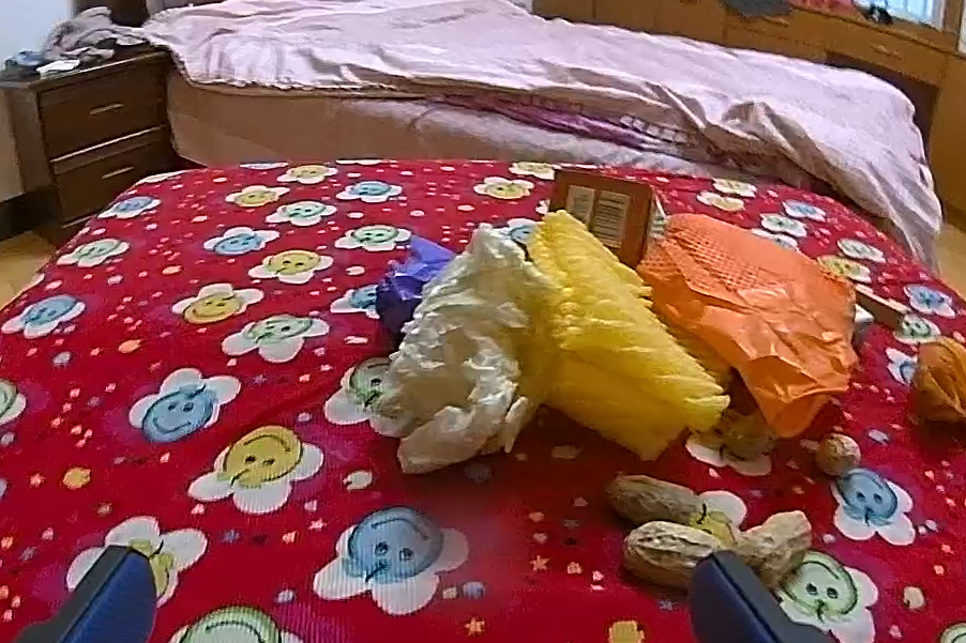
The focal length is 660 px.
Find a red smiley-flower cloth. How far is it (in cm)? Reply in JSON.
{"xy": [329, 623], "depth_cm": 15.2}
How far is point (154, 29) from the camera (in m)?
1.67
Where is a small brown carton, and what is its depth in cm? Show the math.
Location: (602, 211)
Opposite edges: (550, 203), (653, 227)
Size in the image = √((653 - 550)² + (227 - 203)²) = 106 px
True size ≈ 4.5 cm
Distance from the camera = focal length · true size / size in the image = 660 · 4.5 / 106 = 28.0 cm
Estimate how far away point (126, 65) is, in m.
1.55
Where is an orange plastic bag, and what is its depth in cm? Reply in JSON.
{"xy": [768, 323], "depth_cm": 20.8}
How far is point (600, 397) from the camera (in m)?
0.19
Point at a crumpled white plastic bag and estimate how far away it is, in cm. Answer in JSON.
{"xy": [463, 355], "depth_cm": 18.8}
